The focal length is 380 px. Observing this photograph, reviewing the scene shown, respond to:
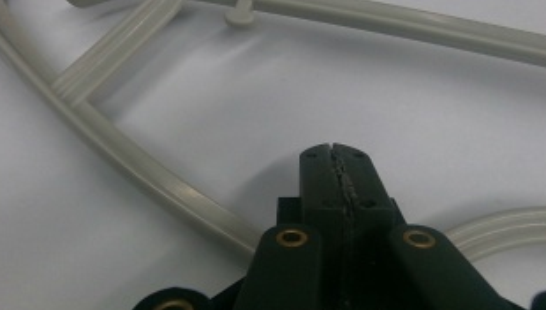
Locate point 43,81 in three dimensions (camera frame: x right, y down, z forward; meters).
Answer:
(-0.071, -0.023, 0.122)

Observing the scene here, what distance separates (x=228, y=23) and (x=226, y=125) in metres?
0.04

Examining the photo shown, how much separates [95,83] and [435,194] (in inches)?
4.48

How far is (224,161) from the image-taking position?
122mm

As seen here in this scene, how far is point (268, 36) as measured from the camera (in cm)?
14.4

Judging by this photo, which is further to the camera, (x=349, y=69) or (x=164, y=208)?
(x=349, y=69)

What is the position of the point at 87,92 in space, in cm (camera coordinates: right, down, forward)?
(-5.8, -2.0, 12.3)

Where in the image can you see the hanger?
(383, 22)

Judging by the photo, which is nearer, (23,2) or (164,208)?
(164,208)

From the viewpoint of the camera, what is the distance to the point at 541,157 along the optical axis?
4.83 inches

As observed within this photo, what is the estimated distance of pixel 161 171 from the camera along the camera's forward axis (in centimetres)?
11.4

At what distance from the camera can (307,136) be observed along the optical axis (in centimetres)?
12.6

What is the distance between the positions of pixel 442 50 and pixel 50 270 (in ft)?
0.49

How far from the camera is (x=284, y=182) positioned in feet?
0.39

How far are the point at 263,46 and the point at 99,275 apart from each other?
3.62 inches

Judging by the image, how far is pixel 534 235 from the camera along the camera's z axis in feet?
0.35

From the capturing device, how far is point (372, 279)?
78 millimetres

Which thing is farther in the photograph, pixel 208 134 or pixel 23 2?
pixel 23 2
